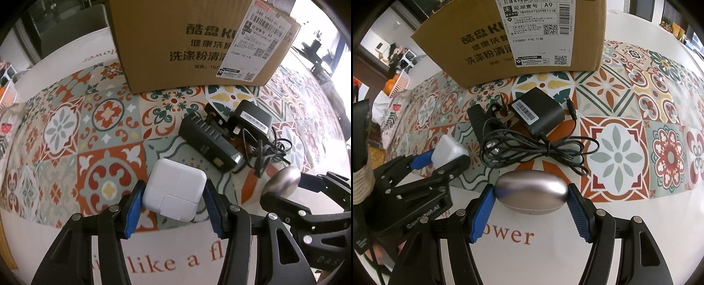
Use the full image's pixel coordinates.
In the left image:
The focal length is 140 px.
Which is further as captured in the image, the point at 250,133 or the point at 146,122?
the point at 146,122

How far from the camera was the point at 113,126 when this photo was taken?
0.16 meters

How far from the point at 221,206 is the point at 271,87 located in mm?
263

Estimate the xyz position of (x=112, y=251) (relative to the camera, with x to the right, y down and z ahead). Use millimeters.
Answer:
(-28, 47, 43)

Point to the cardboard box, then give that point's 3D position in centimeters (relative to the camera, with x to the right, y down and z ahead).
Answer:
(176, 44), at (0.2, -10.6, 10.6)

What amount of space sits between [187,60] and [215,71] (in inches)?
1.79

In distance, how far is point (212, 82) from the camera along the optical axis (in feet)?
0.57

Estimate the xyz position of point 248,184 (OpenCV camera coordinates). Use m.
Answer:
(0.089, 0.042, 0.141)

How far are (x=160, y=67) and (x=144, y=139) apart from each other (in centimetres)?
8.6

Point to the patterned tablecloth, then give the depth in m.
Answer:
[66, 136], 0.151 m

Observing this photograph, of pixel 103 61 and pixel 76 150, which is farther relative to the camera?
pixel 103 61

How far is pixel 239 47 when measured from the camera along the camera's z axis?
4.38 inches

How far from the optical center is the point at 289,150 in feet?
0.52

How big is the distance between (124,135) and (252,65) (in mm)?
200

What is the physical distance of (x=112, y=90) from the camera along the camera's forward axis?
0.18 meters

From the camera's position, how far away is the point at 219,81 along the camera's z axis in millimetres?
171

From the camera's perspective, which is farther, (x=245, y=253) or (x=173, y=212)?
(x=173, y=212)

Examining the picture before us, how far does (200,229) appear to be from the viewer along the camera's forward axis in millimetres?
124

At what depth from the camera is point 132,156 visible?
0.15 metres
